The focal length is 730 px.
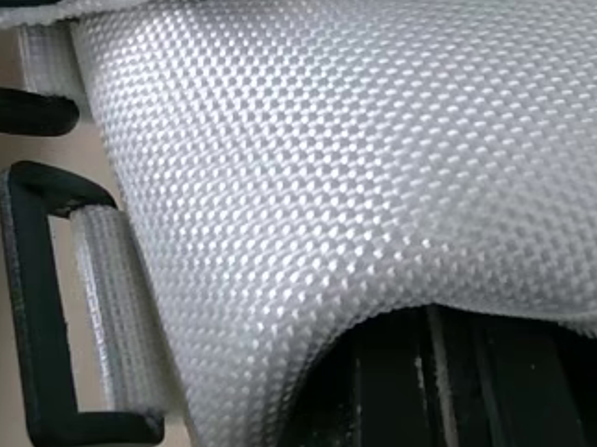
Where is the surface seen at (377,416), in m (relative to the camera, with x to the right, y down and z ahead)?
(0.006, 0.015, 0.058)

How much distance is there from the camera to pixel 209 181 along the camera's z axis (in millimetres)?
76

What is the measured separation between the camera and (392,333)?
62mm

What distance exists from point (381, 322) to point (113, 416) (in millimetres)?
31

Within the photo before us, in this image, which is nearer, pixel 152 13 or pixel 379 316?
pixel 379 316

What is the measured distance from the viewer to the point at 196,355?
72mm

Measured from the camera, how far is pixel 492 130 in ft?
0.214

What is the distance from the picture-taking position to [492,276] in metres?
0.061

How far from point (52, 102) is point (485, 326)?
0.208 ft

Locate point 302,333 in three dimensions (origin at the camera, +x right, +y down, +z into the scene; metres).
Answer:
(0.000, 0.010, 0.064)

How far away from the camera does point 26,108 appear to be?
95 millimetres

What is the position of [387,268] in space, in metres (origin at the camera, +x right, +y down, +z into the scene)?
(0.008, 0.004, 0.062)

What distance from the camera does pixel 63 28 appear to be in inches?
3.84

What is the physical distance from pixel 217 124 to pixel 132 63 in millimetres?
16

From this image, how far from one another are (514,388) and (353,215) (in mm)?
20

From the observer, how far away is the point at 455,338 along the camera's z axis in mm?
61

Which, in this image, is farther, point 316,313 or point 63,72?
point 63,72

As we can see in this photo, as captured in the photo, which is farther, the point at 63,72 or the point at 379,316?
the point at 63,72

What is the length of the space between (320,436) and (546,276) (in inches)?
0.93

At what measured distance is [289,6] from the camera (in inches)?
3.20
